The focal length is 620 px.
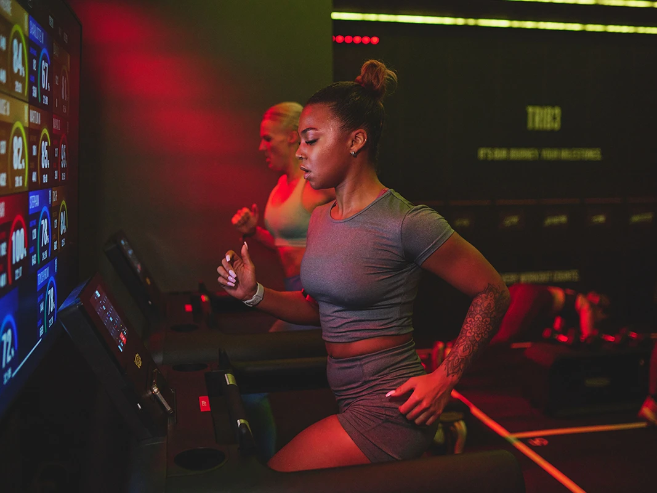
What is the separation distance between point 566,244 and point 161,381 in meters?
4.14

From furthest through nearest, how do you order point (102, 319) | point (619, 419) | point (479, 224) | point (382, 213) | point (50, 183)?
point (479, 224) → point (619, 419) → point (50, 183) → point (382, 213) → point (102, 319)

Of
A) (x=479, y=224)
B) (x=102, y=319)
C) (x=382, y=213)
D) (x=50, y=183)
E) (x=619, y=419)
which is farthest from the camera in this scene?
(x=479, y=224)

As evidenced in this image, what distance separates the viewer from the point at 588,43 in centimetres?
480

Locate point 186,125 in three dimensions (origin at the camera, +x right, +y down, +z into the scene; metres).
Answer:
(-0.84, -0.71, 3.63)

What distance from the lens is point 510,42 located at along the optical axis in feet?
15.3

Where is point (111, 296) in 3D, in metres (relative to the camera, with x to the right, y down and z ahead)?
(-0.51, 0.12, 1.45)

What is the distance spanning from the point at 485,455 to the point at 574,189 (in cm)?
403

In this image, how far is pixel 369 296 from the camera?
4.99 ft

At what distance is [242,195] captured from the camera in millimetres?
3749

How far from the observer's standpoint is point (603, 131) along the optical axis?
4.89 metres

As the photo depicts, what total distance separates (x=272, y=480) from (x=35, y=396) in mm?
938

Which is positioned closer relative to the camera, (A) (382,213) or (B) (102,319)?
(B) (102,319)

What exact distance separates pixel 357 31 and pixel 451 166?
3.93ft

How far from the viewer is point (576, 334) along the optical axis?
11.8ft

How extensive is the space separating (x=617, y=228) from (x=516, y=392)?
1925 millimetres

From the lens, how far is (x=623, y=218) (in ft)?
16.4

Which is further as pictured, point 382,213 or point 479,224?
point 479,224

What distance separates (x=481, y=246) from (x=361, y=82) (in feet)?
11.0

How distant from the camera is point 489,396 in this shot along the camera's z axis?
3814mm

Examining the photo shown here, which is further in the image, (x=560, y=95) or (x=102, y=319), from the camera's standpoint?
(x=560, y=95)

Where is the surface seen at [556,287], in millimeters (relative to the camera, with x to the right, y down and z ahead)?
(1768, 318, 4769)

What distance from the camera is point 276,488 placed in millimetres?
1184
